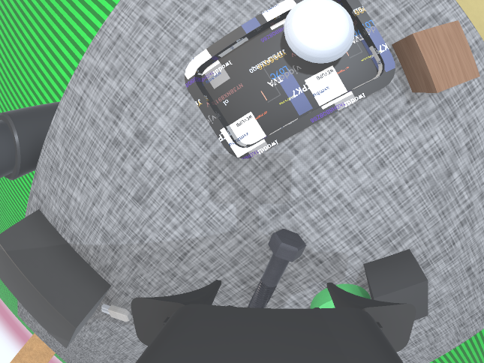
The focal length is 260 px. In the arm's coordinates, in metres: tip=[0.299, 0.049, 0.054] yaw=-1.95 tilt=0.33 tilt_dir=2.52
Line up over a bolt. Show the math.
Bolt: at (284, 252)
Going straight down, the gripper lands at: (278, 254)
Gap right in the image: about 0.003 m
Gap up in the image: about 0.002 m
Image right, in the arm's axes = (cos(yaw), sin(yaw)) = (cos(-1.95), sin(-1.95)) = (-0.370, -0.929)
Image up, in the arm's axes = (-sin(yaw), cos(yaw)) = (0.929, -0.370)
Move = gap right * image right + gap up * image up = 0.003 * (-0.370, -0.929) + 0.002 * (0.929, -0.370) = (0.001, -0.004) m
New position = tip + move = (0.299, 0.049) + (0.001, -0.004) = (0.300, 0.045) m
Distance to move = sqrt(0.001^2 + (-0.004)^2) = 0.004 m
Lined up already (within 0.02 m)? 0.004 < 0.02, so yes
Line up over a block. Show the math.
Block: at (398, 281)
Going straight down, the gripper lands at: (278, 254)
Gap right in the image: about 0.097 m
Gap up in the image: about -0.015 m
Image right, in the arm's axes = (cos(yaw), sin(yaw)) = (cos(-1.95), sin(-1.95)) = (-0.370, -0.929)
Image up, in the arm's axes = (-sin(yaw), cos(yaw)) = (0.929, -0.370)
Move = gap right * image right + gap up * image up = 0.097 * (-0.370, -0.929) + (-0.015) * (0.929, -0.370) = (-0.050, -0.085) m
New position = tip + move = (0.299, 0.049) + (-0.050, -0.085) = (0.249, -0.036) m
Distance to move = sqrt((-0.050)^2 + (-0.085)^2) = 0.099 m
Lined up already (within 0.02 m)? 0.099 >= 0.02, so no
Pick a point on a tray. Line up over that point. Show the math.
Tray: at (279, 82)
Going straight down, the gripper lands at: (278, 254)
Gap right in the image: about -0.004 m
Gap up in the image: about 0.123 m
Image right, in the arm's axes = (cos(yaw), sin(yaw)) = (cos(-1.95), sin(-1.95)) = (-0.370, -0.929)
Image up, in the arm's axes = (-sin(yaw), cos(yaw)) = (0.929, -0.370)
Move = gap right * image right + gap up * image up = -0.004 * (-0.370, -0.929) + 0.123 * (0.929, -0.370) = (0.116, -0.042) m
New position = tip + move = (0.299, 0.049) + (0.116, -0.042) = (0.415, 0.007) m
Distance to move = sqrt(0.116^2 + (-0.042)^2) = 0.123 m
Lined up already (within 0.02 m)? 0.123 >= 0.02, so no
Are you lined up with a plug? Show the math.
Plug: at (117, 312)
Going straight down, the gripper lands at: (278, 254)
Gap right in the image: about -0.211 m
Gap up in the image: about -0.134 m
Image right, in the arm's axes = (cos(yaw), sin(yaw)) = (cos(-1.95), sin(-1.95)) = (-0.370, -0.929)
Image up, in the arm's axes = (-sin(yaw), cos(yaw)) = (0.929, -0.370)
Move = gap right * image right + gap up * image up = -0.211 * (-0.370, -0.929) + (-0.134) * (0.929, -0.370) = (-0.046, 0.246) m
New position = tip + move = (0.299, 0.049) + (-0.046, 0.246) = (0.253, 0.295) m
Distance to move = sqrt((-0.046)^2 + 0.246^2) = 0.250 m
Lined up (within 0.02 m)? 0.250 >= 0.02, so no
